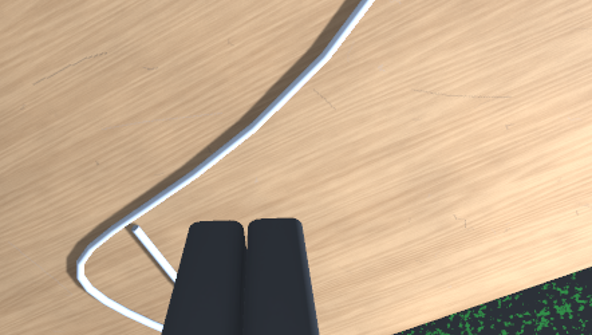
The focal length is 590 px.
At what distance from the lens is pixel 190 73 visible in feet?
0.839

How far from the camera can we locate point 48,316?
1.215 feet

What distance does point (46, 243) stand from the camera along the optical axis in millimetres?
326

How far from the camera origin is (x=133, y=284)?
35.2cm
